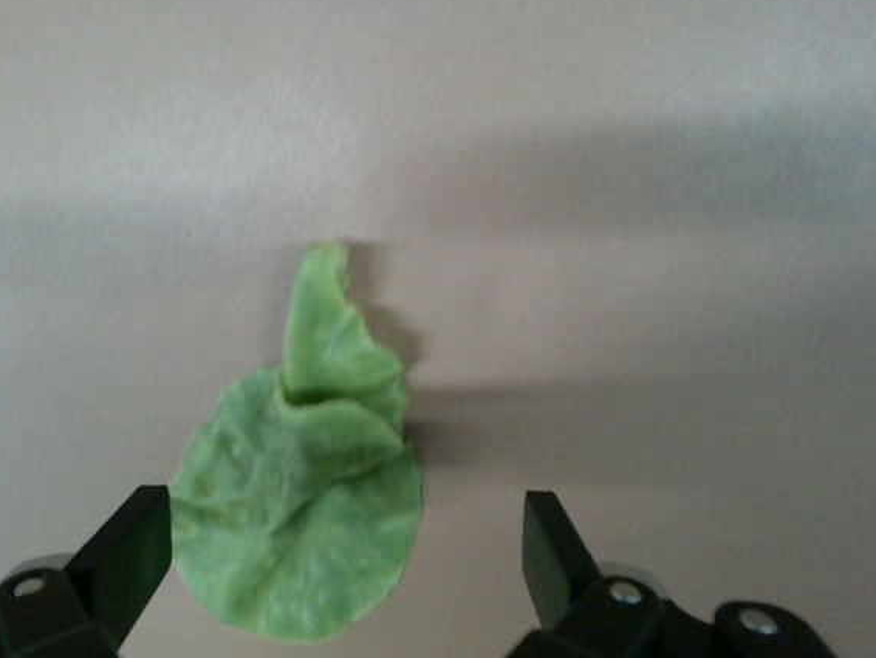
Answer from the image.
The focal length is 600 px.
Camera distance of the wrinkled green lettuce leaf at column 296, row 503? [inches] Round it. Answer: 8 inches
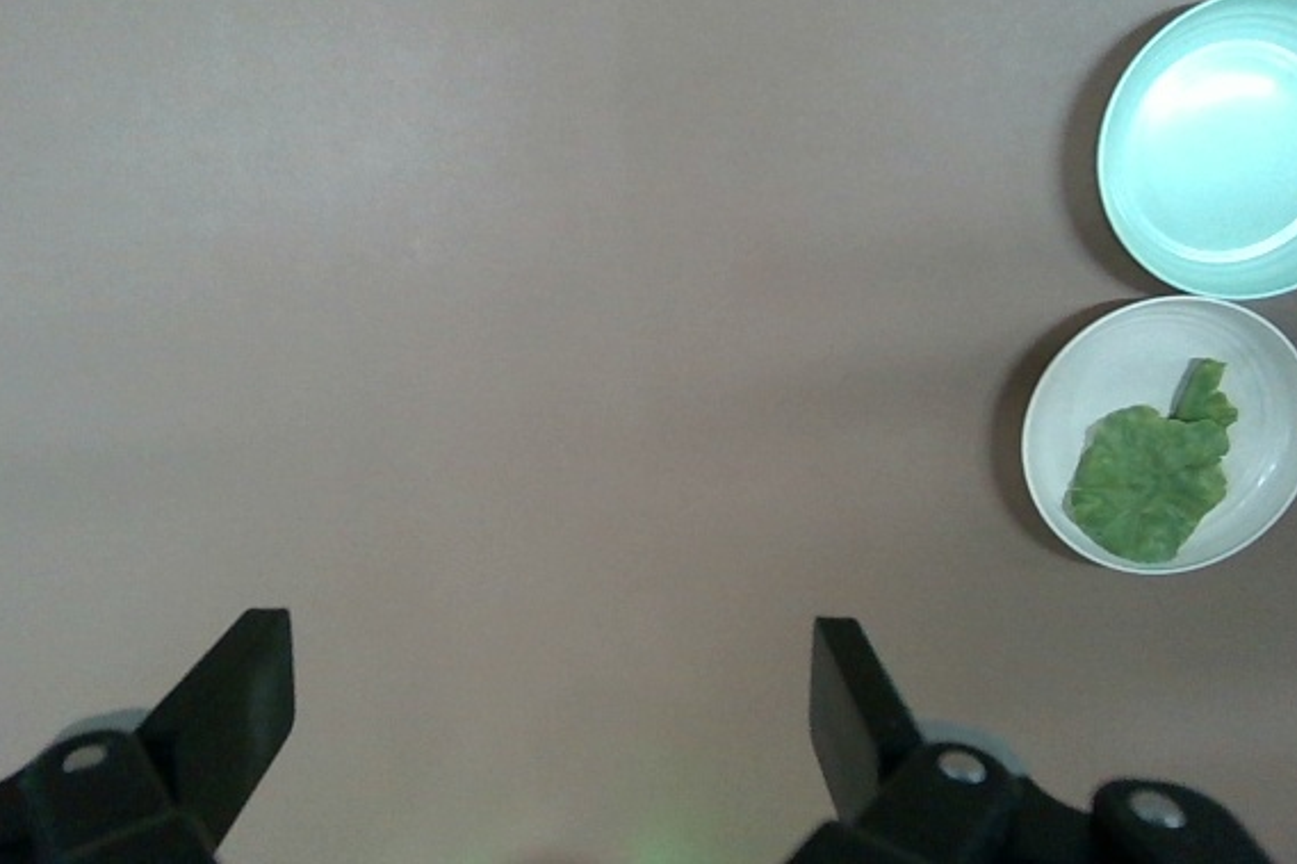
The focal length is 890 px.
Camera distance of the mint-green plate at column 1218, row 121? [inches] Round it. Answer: 23 inches
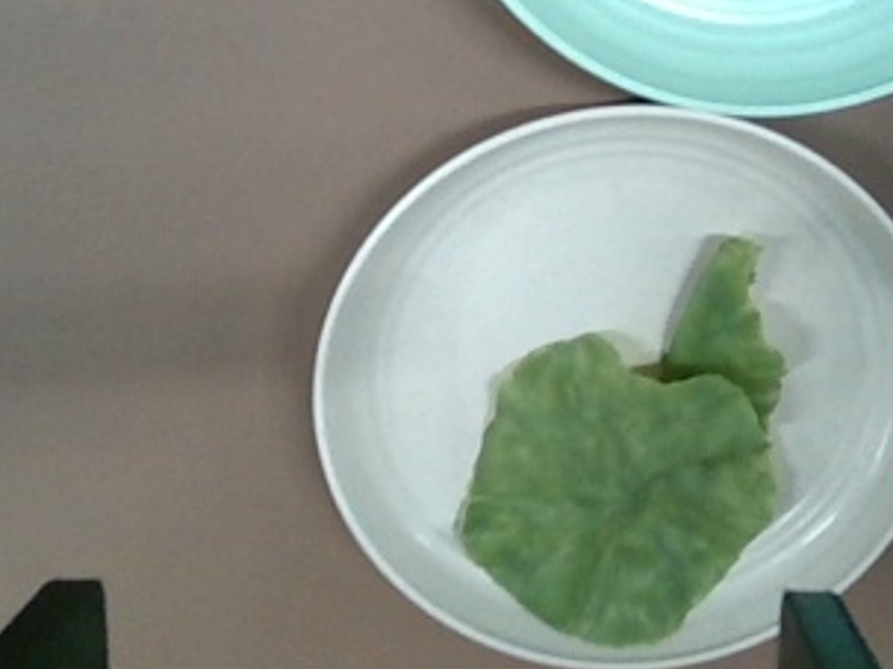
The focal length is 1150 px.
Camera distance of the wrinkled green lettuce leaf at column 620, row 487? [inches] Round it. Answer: 15 inches
